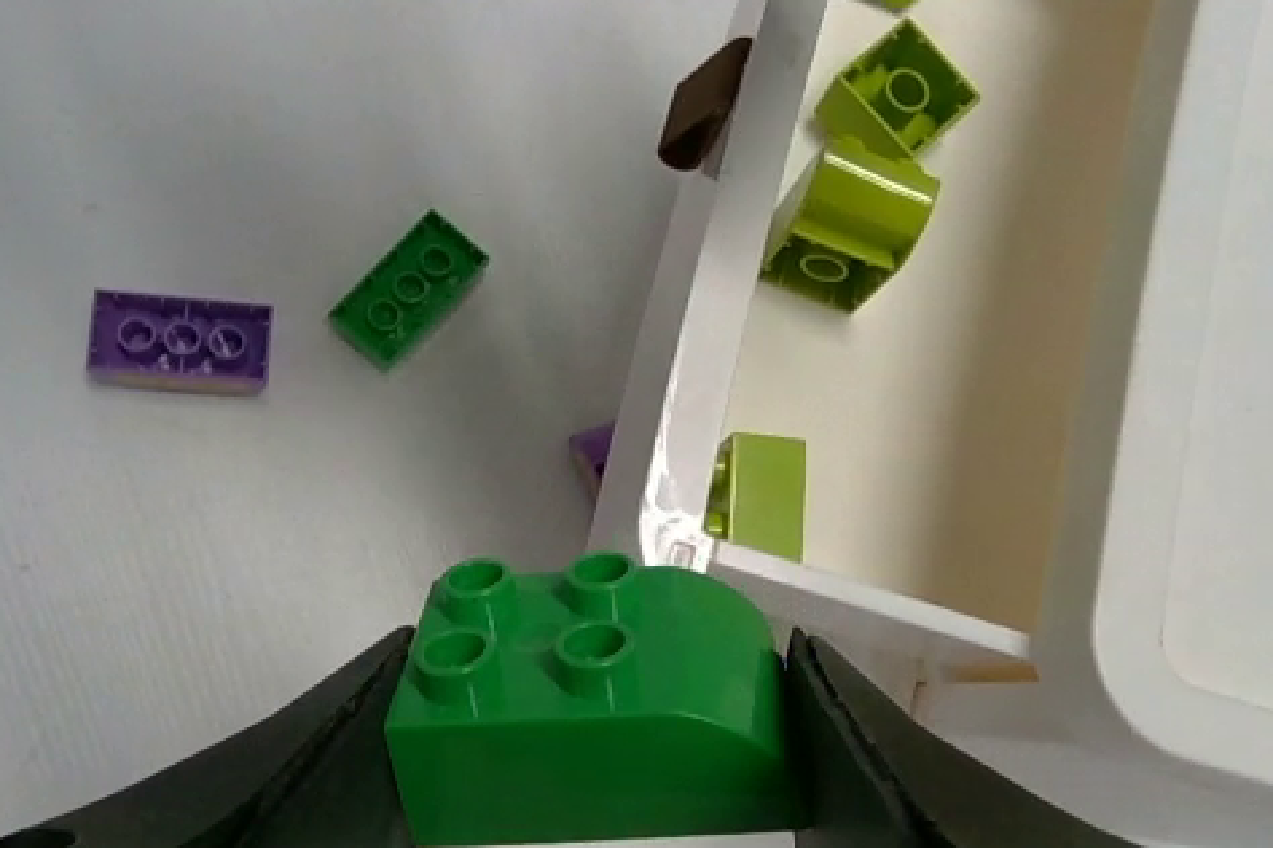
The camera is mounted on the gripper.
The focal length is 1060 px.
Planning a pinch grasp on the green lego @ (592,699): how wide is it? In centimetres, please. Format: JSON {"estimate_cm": 4.6}
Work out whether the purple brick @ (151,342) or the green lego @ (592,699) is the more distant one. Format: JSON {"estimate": "purple brick"}
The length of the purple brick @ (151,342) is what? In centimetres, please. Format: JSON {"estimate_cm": 6.2}
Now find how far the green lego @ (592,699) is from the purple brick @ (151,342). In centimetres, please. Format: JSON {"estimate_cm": 34.0}
